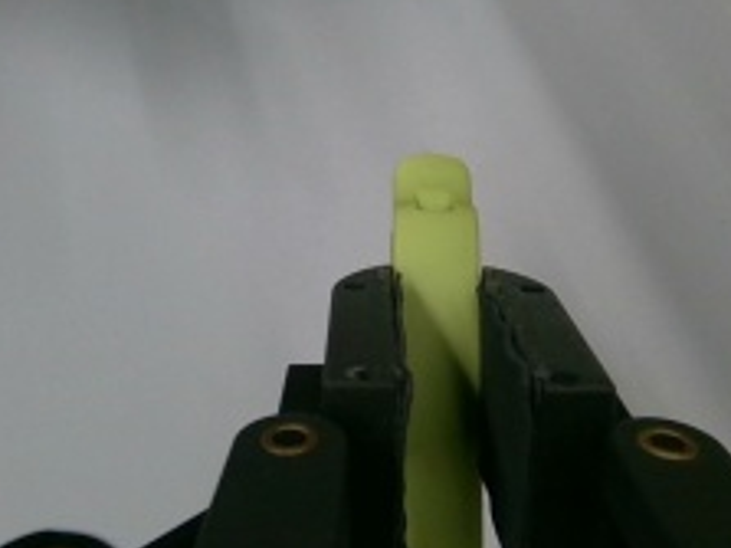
Out of the spot at pixel column 11, row 382 and the spot at pixel column 142, row 126, closest to the camera is the spot at pixel column 11, row 382.
Looking at the spot at pixel column 588, row 539 and the spot at pixel column 208, row 195, what sits nearer the lens is the spot at pixel column 588, row 539.
Of the spot at pixel column 211, row 83 and the spot at pixel column 644, row 379, the more remote from the camera is the spot at pixel column 211, row 83.
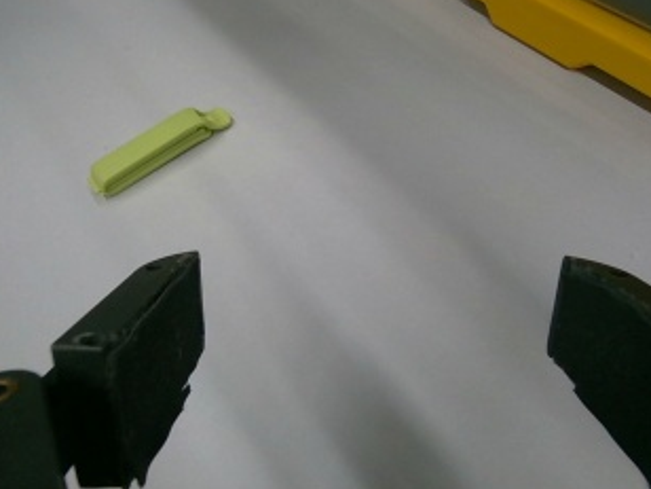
Looking at the spot at pixel column 626, row 164 and the spot at pixel column 216, row 373, what sits nearer the lens is the spot at pixel column 216, row 373.
Of the spot at pixel column 394, row 34 and the spot at pixel column 493, row 320, the more remote from the camera is the spot at pixel column 394, row 34.
